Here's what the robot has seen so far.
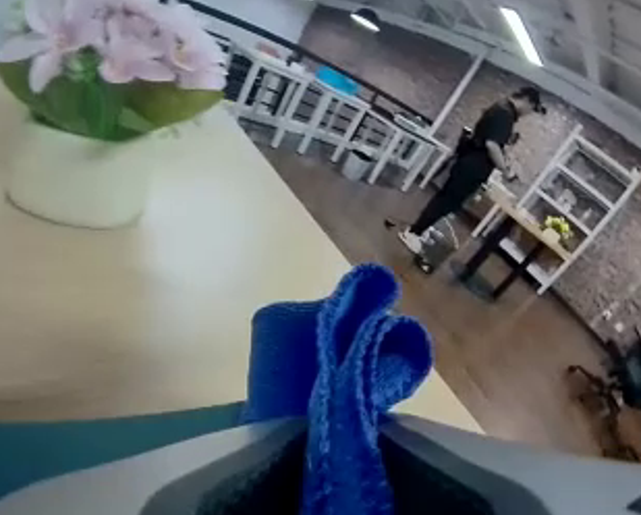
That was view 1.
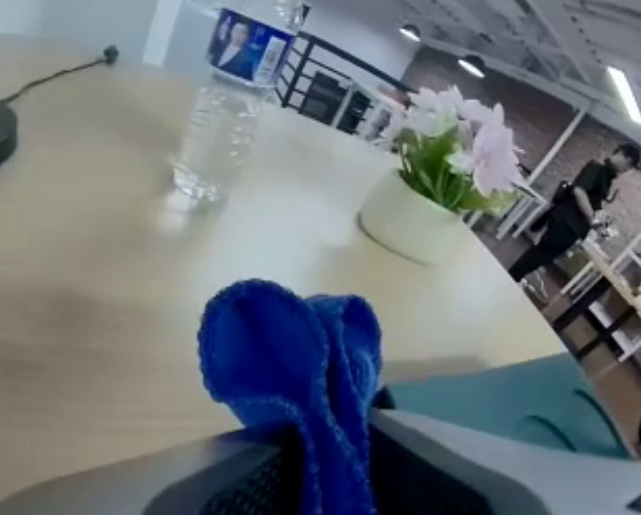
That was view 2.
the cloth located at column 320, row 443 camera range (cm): 8.4
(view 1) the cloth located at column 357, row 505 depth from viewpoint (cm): 7.8
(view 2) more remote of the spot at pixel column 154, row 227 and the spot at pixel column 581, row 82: spot at pixel column 581, row 82
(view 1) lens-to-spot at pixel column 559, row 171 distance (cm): 342.8
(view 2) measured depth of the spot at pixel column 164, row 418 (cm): 13.7
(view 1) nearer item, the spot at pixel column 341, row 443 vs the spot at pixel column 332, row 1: spot at pixel column 341, row 443
